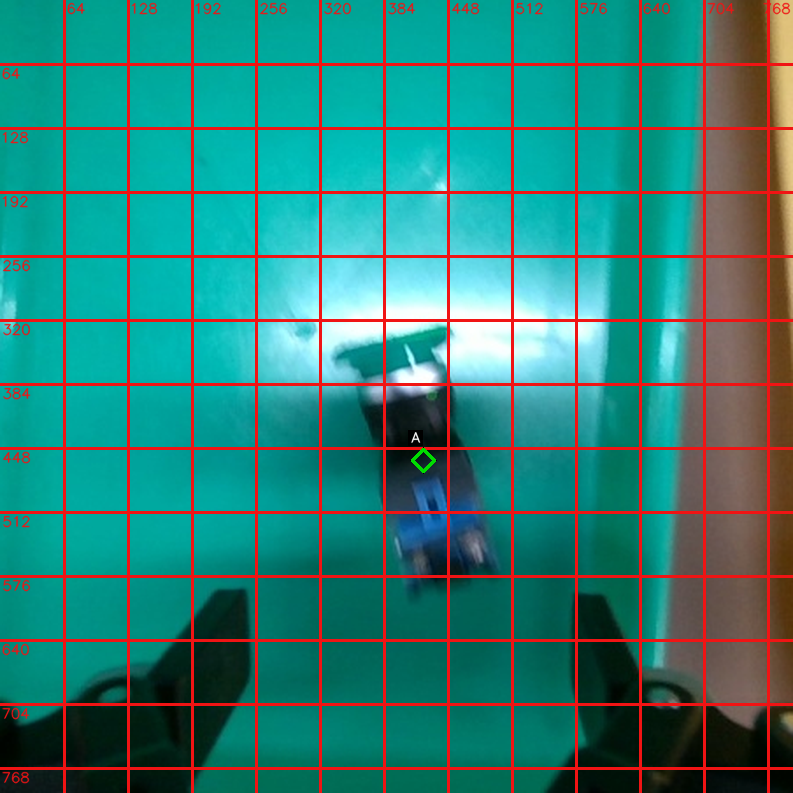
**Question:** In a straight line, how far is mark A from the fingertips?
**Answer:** That's about 0.055m.

